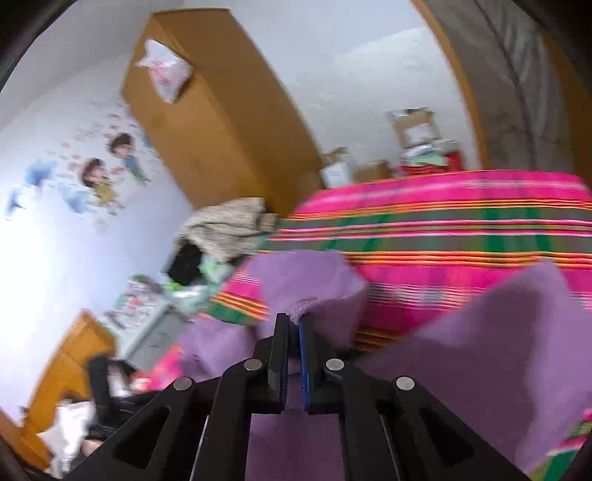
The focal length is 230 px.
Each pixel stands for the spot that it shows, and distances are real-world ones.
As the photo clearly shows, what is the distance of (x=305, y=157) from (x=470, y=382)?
1.34 metres

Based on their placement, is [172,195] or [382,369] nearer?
[382,369]

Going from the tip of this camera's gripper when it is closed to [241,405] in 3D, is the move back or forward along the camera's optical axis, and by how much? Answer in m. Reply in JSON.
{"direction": "back", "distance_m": 0.074}

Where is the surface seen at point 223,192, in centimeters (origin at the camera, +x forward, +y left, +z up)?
(124.8, 41.1, 39.3)

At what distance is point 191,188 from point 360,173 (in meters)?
1.10

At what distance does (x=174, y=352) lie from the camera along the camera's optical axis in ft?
1.32

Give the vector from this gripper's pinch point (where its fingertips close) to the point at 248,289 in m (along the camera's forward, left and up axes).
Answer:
(0.318, 0.091, -0.022)

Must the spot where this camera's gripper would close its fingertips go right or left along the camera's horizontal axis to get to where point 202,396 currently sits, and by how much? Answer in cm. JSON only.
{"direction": "left", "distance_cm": 3.2}

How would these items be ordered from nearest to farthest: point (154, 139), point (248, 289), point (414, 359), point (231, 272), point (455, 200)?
point (414, 359) → point (455, 200) → point (248, 289) → point (231, 272) → point (154, 139)

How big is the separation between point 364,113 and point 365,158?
28.3cm

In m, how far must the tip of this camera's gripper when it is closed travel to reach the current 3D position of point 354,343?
0.14

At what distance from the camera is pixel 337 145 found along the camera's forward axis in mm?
1272

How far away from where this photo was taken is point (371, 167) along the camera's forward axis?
1004 mm

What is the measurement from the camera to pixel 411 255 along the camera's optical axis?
29.2 centimetres

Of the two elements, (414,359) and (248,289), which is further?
(248,289)

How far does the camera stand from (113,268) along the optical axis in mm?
1156

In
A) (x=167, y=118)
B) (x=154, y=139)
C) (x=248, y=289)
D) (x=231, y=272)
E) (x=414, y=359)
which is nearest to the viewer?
(x=414, y=359)

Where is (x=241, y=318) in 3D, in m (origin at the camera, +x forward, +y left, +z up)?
(0.383, 0.091, -0.103)

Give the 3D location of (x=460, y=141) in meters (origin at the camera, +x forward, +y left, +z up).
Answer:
(0.801, -0.849, 0.602)

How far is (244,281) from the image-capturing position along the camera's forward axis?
1.573 feet

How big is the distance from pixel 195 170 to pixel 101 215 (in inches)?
28.57

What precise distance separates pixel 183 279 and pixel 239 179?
568 millimetres

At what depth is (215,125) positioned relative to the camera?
897 mm

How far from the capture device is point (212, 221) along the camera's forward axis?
0.94 m

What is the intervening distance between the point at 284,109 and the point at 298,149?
0.27 m

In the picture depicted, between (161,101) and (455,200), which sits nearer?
(455,200)

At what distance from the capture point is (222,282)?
83.9cm
